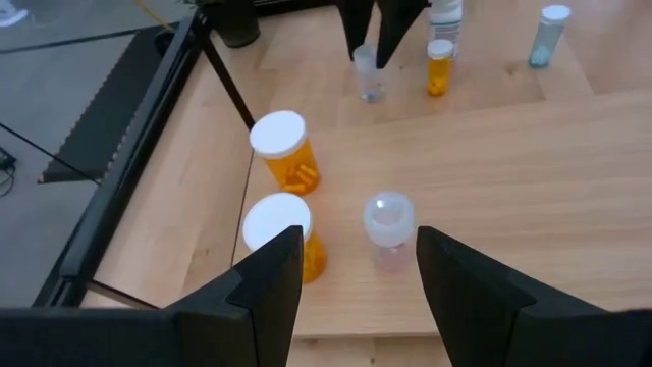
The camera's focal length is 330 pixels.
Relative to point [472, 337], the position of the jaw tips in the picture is higher.
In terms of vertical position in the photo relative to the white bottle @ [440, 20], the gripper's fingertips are further down.
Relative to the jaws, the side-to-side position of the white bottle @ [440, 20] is 11.9 centimetres to the right.
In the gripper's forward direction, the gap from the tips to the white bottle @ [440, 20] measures 32.6 centimetres.
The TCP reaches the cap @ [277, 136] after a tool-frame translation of 5.0 centimetres to the left, 0.5 centimetres up and 15.7 centimetres forward.
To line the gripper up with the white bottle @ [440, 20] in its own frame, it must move 10.6 centimetres up.
